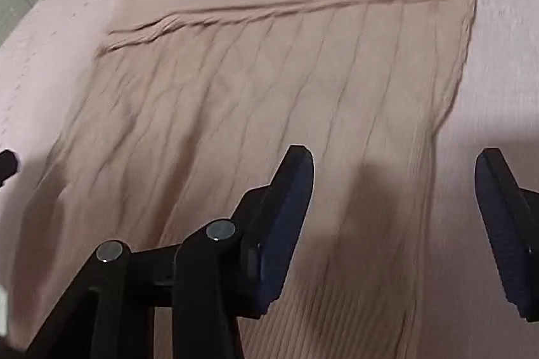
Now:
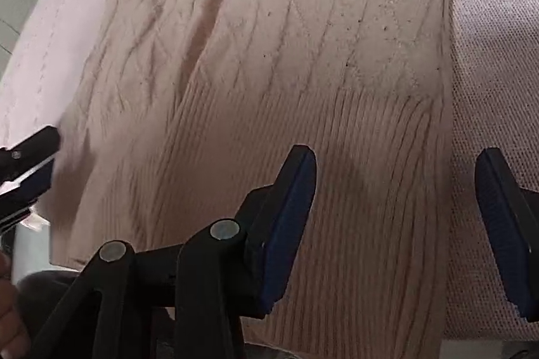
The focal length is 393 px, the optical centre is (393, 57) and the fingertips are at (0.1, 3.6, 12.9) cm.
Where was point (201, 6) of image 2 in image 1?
[178, 143]
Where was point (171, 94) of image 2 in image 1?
[145, 230]
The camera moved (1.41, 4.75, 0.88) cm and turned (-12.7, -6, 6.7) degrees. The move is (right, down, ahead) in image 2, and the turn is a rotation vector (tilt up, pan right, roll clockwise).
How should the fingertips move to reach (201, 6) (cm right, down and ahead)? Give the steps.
In image 1: (178, 143)
Lens distortion: too large to triangulate
Estimated depth: about 22.0 cm
Right of the camera: about -11.8 cm
Down from the camera: about -3.2 cm
Offset = (right, down, depth) - fingertips = (-11.8, -3.2, 22.0) - (0.1, 3.6, 12.9) = (-11.9, -6.8, 9.1) cm
Between the fingers? no
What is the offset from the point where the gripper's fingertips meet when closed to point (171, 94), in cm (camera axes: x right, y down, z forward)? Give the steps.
In image 1: (145, 230)
Lens distortion: too large to triangulate
Estimated depth: about 19.0 cm
Right of the camera: about -12.2 cm
Down from the camera: about 2.0 cm
Offset = (right, down, depth) - fingertips = (-12.2, 2.0, 19.0) - (0.1, 3.6, 12.9) = (-12.3, -1.6, 6.1) cm
Between the fingers? no
